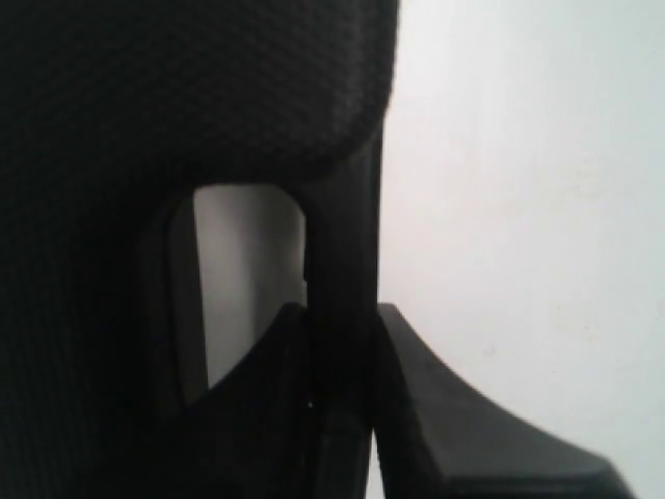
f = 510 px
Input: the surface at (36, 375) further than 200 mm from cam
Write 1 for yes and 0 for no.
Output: 0
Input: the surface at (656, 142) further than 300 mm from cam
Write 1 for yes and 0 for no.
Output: 0
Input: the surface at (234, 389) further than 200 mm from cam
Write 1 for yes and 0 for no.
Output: 0
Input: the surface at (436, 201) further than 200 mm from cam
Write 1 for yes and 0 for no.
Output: 0
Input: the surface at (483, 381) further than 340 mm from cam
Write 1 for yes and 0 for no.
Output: 0
